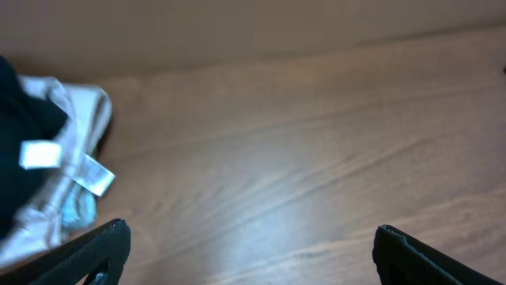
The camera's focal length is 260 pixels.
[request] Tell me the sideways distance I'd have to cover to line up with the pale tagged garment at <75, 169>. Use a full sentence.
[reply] Seen from the wrist camera, the pale tagged garment at <75, 169> is offset from the fingertips by 231 millimeters left.
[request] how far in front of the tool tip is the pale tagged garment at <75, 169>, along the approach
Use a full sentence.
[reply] The axial distance from the jaws to the pale tagged garment at <75, 169> is 210 millimeters.
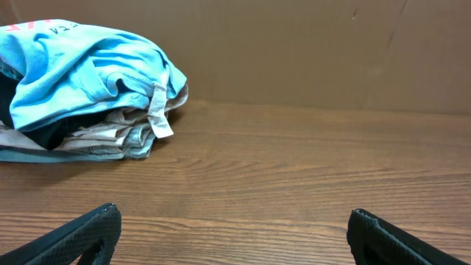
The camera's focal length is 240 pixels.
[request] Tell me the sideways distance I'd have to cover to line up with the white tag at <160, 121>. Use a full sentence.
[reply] Seen from the wrist camera, the white tag at <160, 121> is offset from the fingertips by 135 millimeters left.
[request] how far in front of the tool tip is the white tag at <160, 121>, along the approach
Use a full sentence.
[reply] The axial distance from the jaws to the white tag at <160, 121> is 318 millimeters.
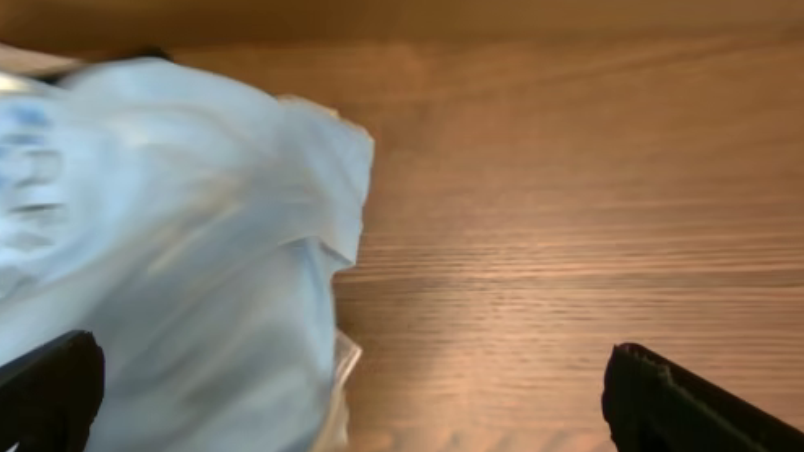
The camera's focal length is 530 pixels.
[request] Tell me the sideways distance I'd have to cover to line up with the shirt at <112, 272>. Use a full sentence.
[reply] Seen from the wrist camera, the shirt at <112, 272> is offset from the fingertips by 79 millimeters left.
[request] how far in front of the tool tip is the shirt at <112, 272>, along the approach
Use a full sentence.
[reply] The axial distance from the jaws to the shirt at <112, 272> is 69 millimeters.
